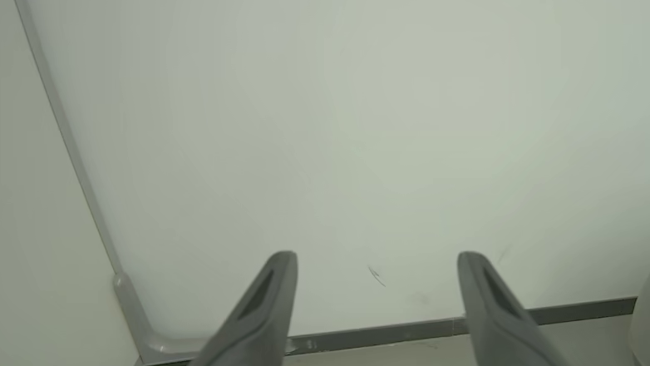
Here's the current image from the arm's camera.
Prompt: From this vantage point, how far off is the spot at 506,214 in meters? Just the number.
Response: 0.808

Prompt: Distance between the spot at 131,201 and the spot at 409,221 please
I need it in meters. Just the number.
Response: 0.550

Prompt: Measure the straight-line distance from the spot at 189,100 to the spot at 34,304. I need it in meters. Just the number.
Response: 0.409

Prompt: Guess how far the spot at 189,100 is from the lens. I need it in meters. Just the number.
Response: 0.783

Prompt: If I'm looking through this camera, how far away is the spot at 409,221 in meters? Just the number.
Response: 0.828

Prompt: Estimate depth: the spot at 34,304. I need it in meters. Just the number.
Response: 0.647

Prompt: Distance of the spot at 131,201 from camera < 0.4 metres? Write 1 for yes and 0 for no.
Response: 0

